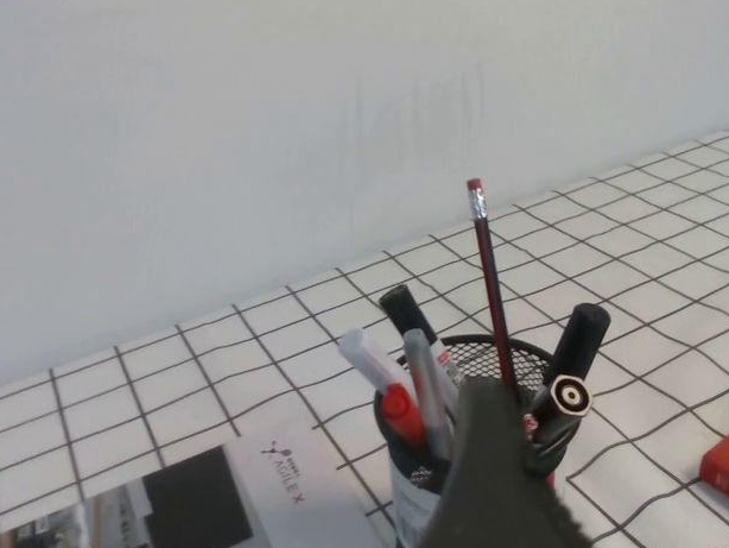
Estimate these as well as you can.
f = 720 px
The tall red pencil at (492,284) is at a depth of 331 mm.
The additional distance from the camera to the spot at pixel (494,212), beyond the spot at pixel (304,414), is 220 mm.
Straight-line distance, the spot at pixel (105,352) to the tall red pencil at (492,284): 327 mm.
